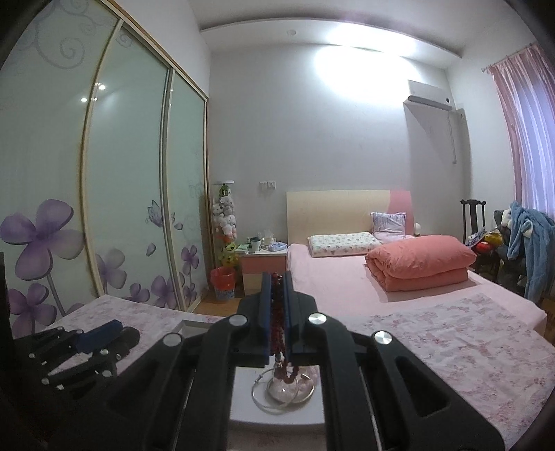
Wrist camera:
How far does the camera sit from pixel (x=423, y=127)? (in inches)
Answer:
Looks like 81.0 in.
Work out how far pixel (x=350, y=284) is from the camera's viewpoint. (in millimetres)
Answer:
Depth: 1272 mm.
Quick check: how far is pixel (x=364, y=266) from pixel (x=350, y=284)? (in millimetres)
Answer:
Roughly 340 mm in a straight line.
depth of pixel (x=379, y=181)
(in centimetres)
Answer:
The camera is 219.7 cm from pixel (x=379, y=181).
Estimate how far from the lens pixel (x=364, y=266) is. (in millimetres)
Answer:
Roughly 1537 mm from the viewpoint.
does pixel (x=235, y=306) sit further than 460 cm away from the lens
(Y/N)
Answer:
N.
